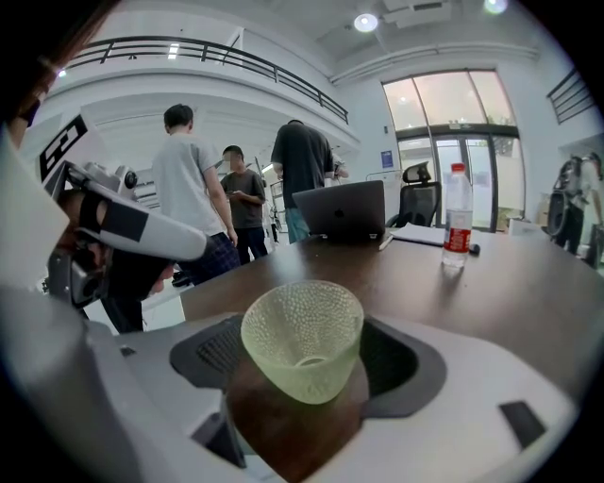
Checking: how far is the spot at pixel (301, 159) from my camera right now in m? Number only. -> 0.91
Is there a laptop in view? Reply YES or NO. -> YES
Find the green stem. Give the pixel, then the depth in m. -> no green stem visible
